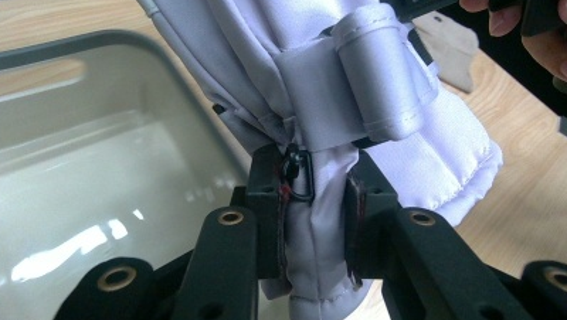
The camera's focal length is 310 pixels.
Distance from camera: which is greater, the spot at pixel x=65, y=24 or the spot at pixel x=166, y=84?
The spot at pixel x=65, y=24.
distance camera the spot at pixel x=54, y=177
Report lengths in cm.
~24.8 cm.
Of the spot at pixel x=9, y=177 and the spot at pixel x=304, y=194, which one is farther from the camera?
The spot at pixel x=9, y=177.
